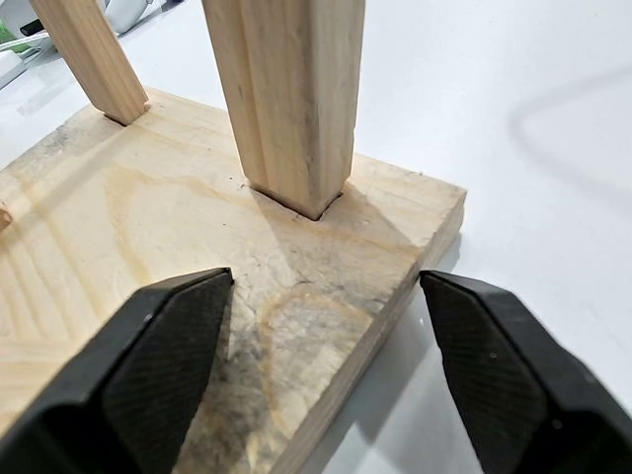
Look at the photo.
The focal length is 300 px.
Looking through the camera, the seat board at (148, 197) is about 13 centimetres away.
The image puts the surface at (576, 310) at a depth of 10 centimetres.
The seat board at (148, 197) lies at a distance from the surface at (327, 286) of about 10 centimetres.
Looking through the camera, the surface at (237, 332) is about 9 centimetres away.
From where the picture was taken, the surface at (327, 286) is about 9 centimetres away.
